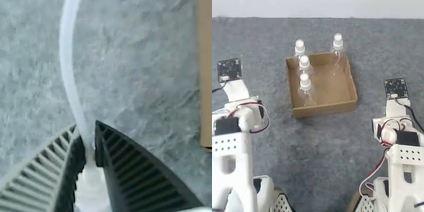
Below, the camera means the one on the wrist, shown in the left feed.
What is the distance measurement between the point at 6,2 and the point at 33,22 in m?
0.032

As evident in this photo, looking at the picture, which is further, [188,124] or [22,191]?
[188,124]

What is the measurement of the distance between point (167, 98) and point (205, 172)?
0.064m

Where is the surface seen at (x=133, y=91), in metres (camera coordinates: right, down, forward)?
(0.022, -0.012, 0.240)

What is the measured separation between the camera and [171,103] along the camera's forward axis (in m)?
0.237

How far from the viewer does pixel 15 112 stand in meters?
0.244

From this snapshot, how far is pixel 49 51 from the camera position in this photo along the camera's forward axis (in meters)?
0.254

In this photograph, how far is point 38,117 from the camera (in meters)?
0.241

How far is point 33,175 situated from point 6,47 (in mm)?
185

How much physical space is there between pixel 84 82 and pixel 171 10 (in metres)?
0.097

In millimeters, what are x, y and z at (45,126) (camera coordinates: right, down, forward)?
(-48, 16, 239)

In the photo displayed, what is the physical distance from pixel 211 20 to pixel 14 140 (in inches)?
7.09

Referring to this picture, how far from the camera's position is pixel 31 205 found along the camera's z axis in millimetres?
89

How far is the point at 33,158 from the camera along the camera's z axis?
0.109m

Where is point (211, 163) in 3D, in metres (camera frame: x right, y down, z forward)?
(0.081, 0.045, 0.228)

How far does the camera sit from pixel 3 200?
91mm

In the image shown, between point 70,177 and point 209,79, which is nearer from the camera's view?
point 70,177

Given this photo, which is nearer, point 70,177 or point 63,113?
point 70,177

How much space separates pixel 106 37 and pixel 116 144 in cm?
15.0

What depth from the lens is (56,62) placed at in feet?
0.820

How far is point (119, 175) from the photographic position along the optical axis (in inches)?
3.98
